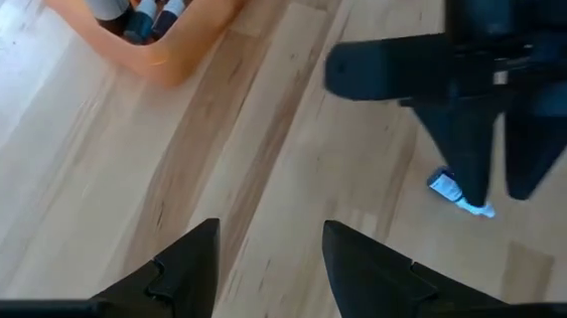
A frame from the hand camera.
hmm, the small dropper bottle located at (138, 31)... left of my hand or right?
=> Left.
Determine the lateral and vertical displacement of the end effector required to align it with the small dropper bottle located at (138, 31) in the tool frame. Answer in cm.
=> 10.5 cm left and 8.1 cm up.
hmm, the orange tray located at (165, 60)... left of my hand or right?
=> Left.
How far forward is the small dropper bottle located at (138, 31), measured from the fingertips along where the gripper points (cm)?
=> Approx. 21.0 cm.
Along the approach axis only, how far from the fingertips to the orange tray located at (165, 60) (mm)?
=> Approx. 156 mm.
